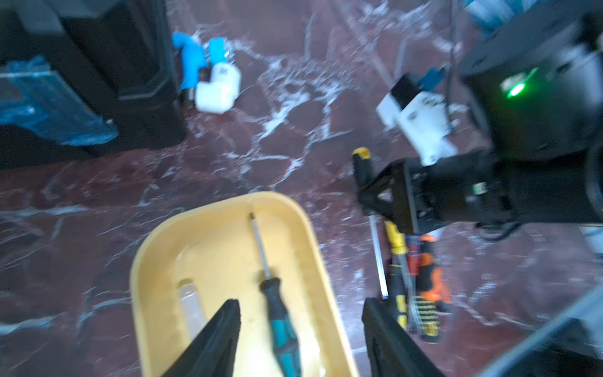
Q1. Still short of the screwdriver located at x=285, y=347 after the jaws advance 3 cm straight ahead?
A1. Yep.

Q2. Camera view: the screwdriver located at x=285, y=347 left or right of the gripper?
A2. Left.

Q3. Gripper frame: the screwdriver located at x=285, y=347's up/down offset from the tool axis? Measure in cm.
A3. Down by 15.6 cm.

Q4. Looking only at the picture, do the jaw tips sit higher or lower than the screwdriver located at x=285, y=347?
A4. Higher.

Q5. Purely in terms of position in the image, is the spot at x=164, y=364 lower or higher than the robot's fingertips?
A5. Lower.

